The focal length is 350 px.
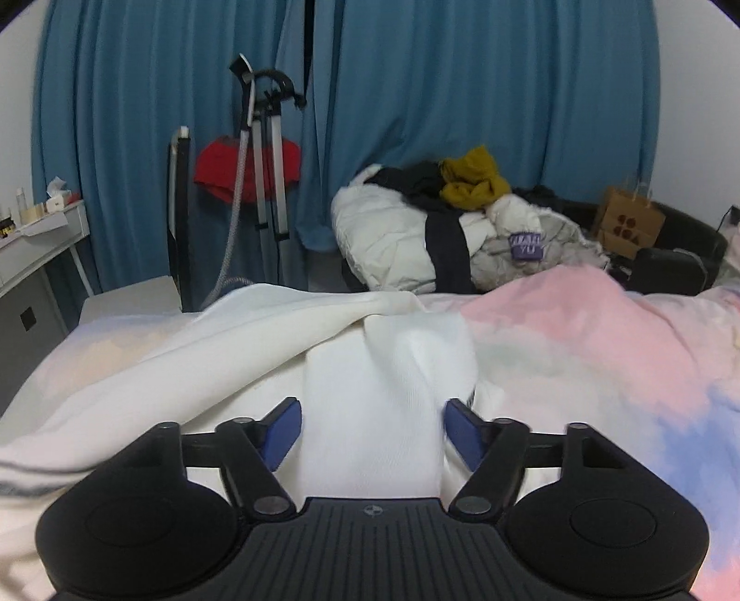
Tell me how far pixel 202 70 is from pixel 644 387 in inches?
64.37

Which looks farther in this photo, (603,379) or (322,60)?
(322,60)

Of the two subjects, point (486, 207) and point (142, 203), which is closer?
point (486, 207)

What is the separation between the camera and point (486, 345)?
0.401 metres

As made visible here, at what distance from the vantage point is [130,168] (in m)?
1.129

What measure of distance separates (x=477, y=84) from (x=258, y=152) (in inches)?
35.73

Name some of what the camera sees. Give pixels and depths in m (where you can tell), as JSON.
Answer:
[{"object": "white knit garment", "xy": [384, 370]}, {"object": "pastel bed", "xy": [601, 352], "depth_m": 0.371}]

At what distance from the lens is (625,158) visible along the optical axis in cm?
126.3

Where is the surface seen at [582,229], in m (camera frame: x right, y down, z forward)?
(0.948, -0.421, 1.331)

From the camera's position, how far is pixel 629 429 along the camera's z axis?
0.284 meters

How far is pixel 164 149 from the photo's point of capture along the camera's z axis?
1.123 metres

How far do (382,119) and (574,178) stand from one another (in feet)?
3.044

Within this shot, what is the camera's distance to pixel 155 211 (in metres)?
1.250

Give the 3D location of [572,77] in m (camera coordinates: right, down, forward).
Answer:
(0.889, -1.099, 1.073)

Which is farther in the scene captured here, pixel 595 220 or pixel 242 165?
pixel 595 220

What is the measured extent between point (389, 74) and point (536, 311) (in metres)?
1.148

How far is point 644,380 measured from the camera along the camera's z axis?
1.102 ft

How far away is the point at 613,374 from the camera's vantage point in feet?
1.131
